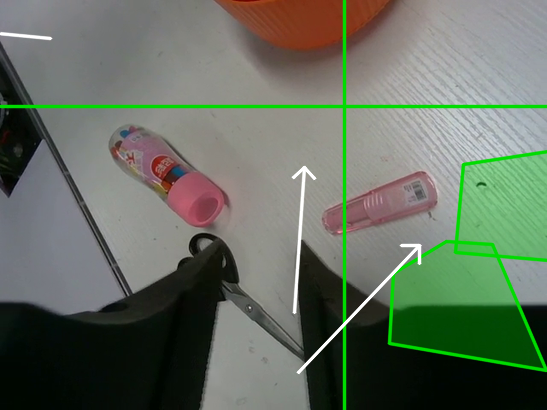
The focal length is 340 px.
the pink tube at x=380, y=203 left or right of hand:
right
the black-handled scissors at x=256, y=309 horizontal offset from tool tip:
0.4 in left
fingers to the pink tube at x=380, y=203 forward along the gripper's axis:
2.9 in
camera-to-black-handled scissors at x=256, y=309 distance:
11.9 in
